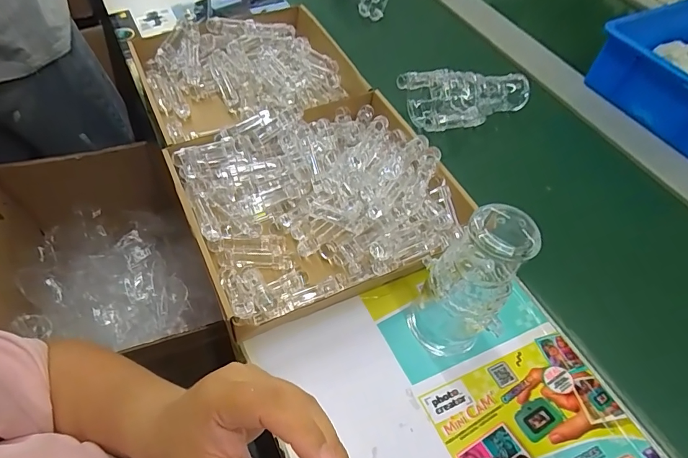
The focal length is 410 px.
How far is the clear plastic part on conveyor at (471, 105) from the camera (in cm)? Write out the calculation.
Edge pixels: (406, 104), (529, 91)
True size ≈ 19.1 cm
Size in the image = √((529 − 406)² + (104 − 91)²) = 124 px
Distance = focal length × true size / size in the image = 410 × 19.1 / 124 = 63.2 cm
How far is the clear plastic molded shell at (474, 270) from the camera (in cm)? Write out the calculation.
Edge pixels: (519, 209), (425, 348)
True size ≈ 15.9 cm
Size in the image = √((519 − 425)² + (348 − 209)²) = 168 px
Distance = focal length × true size / size in the image = 410 × 15.9 / 168 = 38.8 cm
